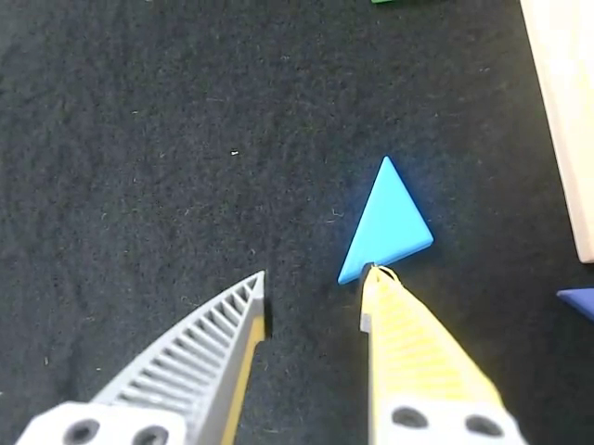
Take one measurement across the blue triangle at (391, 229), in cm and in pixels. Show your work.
True span ≈ 2.4 cm
Edges: (360, 218), (430, 244)
Apparent span = √((430 - 360)² + (244 - 218)²) = 75 px
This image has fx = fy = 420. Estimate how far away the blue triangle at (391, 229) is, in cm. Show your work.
Distance = focal length · true span / apparent span = 420 · 2.4 / 75 = 13.4 cm
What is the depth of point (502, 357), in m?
0.130
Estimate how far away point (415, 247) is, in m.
0.137
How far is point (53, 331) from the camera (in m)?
0.171
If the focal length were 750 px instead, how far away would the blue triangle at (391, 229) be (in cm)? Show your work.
Distance = focal length · true span / apparent span = 750 · 2.4 / 75 = 24.0 cm
